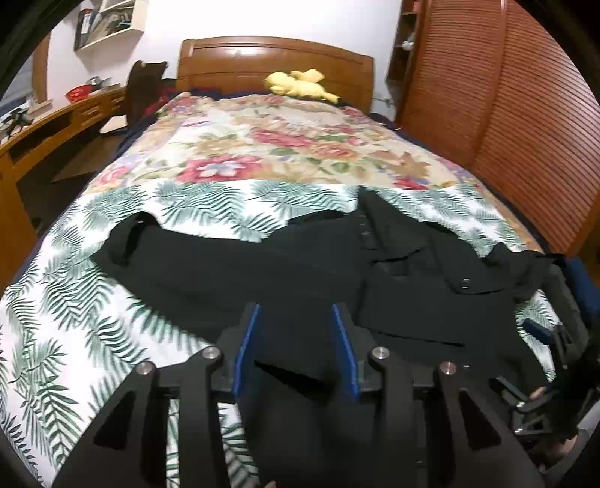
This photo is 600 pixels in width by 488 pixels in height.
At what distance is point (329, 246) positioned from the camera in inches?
13.03

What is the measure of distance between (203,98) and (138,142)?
0.639m

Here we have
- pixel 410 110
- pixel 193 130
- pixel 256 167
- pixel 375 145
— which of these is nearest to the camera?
pixel 256 167

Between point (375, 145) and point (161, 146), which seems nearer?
point (161, 146)

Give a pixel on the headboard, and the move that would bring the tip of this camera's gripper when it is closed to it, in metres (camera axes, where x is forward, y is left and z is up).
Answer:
(276, 63), offset (1.089, 0.148, 1.332)

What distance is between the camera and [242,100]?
111.7 centimetres

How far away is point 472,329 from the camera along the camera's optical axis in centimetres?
24.8

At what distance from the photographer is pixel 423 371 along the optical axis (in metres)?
0.068

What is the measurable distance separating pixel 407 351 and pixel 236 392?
0.238 metres

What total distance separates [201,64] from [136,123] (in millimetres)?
784

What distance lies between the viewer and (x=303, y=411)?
0.515ft

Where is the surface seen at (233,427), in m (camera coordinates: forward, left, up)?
(0.154, 0.057, -0.157)

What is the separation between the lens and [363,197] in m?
0.422

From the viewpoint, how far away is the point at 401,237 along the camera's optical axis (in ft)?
1.231

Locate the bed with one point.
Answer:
[74, 318]

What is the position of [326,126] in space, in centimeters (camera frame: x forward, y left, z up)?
(100.6, -13.6, 59.8)

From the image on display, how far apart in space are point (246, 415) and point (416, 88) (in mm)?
1796

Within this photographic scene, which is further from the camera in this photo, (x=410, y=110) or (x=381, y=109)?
(x=381, y=109)

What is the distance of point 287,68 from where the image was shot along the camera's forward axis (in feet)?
4.105
